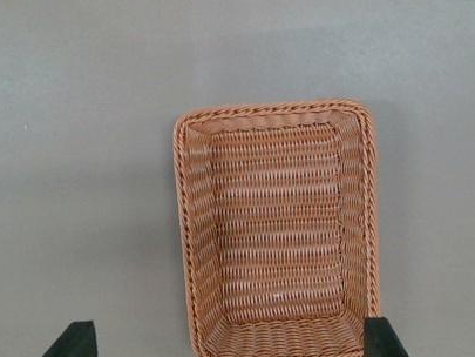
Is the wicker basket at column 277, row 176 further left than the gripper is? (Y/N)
N
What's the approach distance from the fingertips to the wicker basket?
about 44.0cm
